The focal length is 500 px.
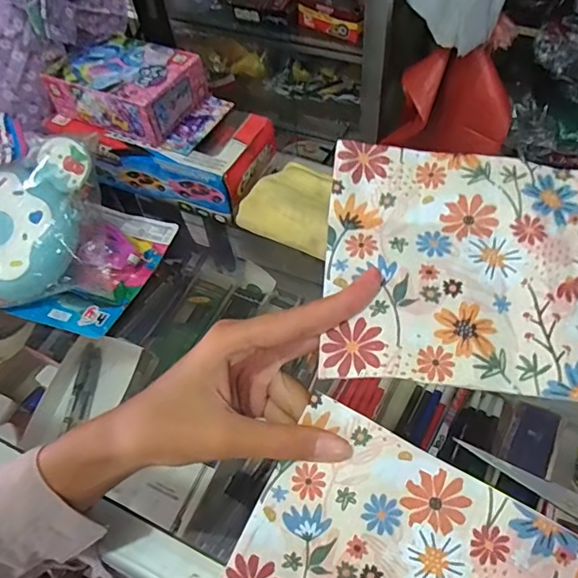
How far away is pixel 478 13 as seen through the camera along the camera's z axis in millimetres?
846

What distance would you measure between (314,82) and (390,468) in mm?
1248

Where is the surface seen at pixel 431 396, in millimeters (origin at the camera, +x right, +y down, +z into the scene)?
(169, 127, 573)

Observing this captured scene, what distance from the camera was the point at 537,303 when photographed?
0.742ft

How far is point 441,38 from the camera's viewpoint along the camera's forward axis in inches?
36.37

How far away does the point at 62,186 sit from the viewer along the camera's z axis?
1.364 ft

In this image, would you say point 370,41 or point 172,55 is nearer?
point 172,55

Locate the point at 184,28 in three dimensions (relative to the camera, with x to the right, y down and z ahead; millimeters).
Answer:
(-309, -777, 1539)

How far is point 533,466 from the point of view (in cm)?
50.3

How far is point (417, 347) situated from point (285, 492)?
93 mm

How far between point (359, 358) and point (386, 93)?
1.170m

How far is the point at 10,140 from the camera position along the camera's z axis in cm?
42.8

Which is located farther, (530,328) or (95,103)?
(95,103)

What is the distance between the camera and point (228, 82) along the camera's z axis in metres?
1.433

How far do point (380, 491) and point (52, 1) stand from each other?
0.461m

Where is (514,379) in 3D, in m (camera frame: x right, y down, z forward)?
(0.098, 0.040, 0.210)

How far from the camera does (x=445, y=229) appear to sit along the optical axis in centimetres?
25.5

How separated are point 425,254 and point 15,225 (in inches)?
12.59

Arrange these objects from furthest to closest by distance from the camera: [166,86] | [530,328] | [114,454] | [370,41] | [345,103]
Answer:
[345,103], [370,41], [166,86], [114,454], [530,328]

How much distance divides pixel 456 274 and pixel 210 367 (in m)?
0.125

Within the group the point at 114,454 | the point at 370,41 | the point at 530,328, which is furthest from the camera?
the point at 370,41

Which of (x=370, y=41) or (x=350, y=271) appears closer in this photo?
(x=350, y=271)

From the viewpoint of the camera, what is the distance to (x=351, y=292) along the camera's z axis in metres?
0.229
